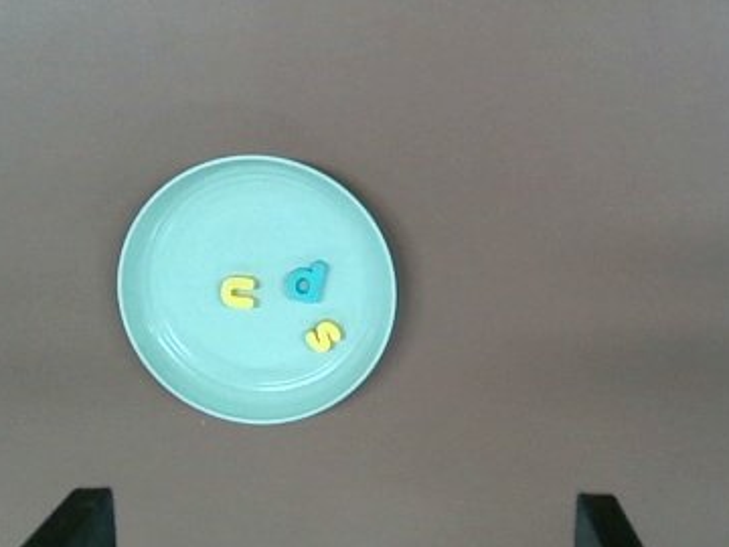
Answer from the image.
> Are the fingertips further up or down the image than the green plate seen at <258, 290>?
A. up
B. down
B. down
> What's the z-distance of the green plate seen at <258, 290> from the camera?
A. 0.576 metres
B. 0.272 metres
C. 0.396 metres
A. 0.576 metres
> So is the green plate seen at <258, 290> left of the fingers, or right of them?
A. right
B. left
B. left
